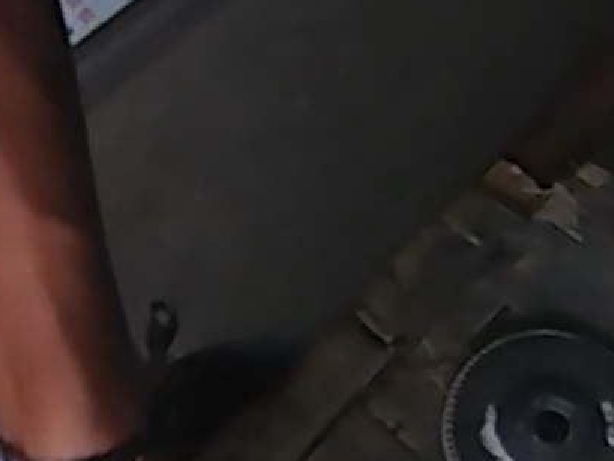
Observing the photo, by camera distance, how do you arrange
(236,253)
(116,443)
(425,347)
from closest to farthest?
(116,443) < (425,347) < (236,253)

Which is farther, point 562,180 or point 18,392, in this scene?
point 562,180

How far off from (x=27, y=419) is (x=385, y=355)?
0.234 metres

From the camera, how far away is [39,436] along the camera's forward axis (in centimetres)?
34.3

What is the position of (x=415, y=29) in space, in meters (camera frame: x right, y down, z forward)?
(0.161, -0.300, 1.718)

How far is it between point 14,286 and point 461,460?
245 millimetres

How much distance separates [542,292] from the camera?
55.7 centimetres

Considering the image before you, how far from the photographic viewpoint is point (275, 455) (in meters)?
0.523

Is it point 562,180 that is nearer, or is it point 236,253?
point 562,180

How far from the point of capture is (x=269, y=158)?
5.414 ft

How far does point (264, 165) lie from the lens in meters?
1.651

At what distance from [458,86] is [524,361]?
1.181 metres

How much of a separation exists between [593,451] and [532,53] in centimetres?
123.9

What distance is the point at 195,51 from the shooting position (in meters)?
1.704

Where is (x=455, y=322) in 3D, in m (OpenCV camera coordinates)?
(0.071, 0.044, 0.553)

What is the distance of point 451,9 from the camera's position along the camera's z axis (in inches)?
67.65

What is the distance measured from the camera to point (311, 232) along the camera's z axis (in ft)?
5.353

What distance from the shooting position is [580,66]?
1.667 m

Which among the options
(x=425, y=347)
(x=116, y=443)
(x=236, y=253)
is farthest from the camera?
(x=236, y=253)

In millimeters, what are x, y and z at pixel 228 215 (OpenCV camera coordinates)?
(-109, -21, 1649)

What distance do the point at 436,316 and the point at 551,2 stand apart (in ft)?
4.048

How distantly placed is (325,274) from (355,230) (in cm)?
7.4
